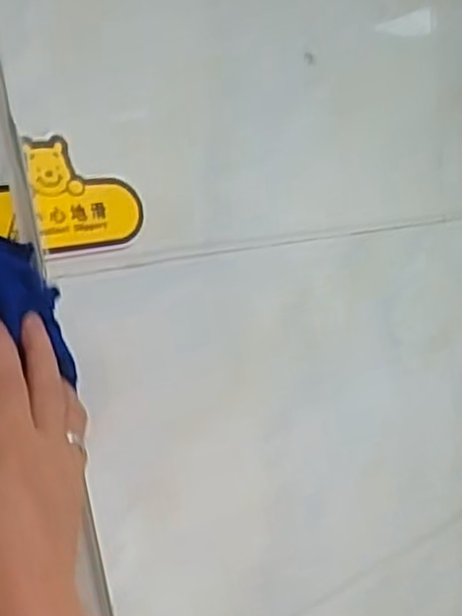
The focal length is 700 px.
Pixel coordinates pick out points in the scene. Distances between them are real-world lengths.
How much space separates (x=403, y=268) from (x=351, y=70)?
0.168m

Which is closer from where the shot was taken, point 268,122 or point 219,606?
point 219,606

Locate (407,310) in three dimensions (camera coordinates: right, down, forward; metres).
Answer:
(0.162, 0.004, 0.640)

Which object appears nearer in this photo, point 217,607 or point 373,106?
point 217,607

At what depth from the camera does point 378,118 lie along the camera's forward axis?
1.961 feet

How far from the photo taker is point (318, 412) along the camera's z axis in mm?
575

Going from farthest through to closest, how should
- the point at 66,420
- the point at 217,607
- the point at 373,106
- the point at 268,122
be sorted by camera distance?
the point at 373,106, the point at 268,122, the point at 217,607, the point at 66,420

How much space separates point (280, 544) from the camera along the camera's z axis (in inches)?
20.60

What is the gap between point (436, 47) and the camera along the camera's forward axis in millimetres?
639

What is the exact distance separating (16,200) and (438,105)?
1.329 ft

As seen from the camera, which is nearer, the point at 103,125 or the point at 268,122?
the point at 103,125

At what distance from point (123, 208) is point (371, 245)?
24.5 centimetres

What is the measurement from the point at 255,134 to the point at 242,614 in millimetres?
341

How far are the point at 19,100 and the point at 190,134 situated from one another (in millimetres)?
110

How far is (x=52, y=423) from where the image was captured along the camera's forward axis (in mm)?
350

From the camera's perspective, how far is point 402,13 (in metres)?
0.605

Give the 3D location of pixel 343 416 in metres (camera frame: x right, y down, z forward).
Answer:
(0.098, 0.096, 0.602)

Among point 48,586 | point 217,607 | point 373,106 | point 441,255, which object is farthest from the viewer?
point 441,255

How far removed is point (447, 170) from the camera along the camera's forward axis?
2.161 ft

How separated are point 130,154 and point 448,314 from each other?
346mm

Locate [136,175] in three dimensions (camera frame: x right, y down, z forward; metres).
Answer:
(-0.061, -0.083, 0.485)

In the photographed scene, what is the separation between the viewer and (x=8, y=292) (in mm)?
373

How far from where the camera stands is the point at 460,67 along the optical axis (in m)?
0.673
